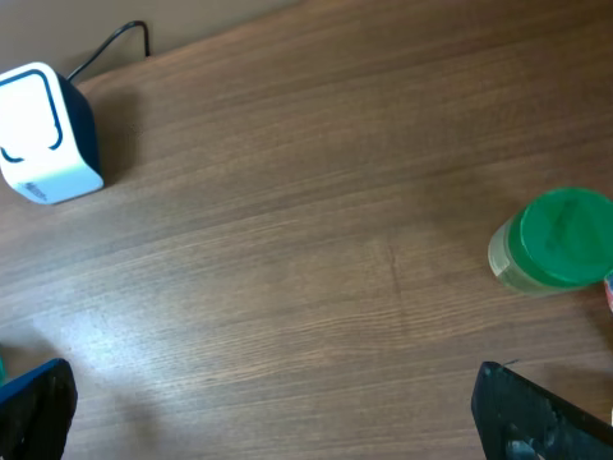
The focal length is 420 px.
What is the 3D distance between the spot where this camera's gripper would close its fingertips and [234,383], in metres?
0.305

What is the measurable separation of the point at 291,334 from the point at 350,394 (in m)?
0.072

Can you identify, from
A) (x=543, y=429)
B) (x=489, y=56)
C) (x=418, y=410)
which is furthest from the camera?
(x=489, y=56)

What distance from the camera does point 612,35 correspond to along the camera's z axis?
0.409m

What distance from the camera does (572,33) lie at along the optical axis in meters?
0.415

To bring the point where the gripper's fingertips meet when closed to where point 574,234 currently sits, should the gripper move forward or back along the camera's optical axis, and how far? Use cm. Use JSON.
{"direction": "forward", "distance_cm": 19.3}

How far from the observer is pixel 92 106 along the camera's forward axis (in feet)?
1.580

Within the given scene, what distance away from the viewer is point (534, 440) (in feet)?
0.254

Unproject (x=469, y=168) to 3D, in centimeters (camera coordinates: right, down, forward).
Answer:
(15.0, -5.7, 39.5)

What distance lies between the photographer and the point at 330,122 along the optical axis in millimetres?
429

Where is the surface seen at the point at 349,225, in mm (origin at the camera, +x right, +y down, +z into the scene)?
(40, -4, 397)

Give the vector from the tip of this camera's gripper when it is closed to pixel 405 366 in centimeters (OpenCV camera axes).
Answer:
(9.1, 8.1, 26.4)

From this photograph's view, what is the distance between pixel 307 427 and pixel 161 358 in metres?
0.151

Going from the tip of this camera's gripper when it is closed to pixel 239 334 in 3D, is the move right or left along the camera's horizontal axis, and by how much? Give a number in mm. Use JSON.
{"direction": "left", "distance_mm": 56}

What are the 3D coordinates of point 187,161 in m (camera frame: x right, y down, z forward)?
(-0.130, -0.074, 0.441)

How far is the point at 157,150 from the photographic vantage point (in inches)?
17.75

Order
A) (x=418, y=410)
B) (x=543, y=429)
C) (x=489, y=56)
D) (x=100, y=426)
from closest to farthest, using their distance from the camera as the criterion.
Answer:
(x=543, y=429), (x=418, y=410), (x=100, y=426), (x=489, y=56)

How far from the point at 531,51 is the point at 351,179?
21.4 cm

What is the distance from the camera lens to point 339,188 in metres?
0.409

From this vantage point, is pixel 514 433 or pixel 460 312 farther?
pixel 460 312

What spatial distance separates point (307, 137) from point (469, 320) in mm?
229

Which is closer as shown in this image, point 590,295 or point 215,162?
point 590,295

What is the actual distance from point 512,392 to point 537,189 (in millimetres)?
347

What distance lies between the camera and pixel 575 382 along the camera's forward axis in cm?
33.9

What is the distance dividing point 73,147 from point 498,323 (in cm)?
42.5

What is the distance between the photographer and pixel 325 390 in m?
0.362

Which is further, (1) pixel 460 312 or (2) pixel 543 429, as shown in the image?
(1) pixel 460 312
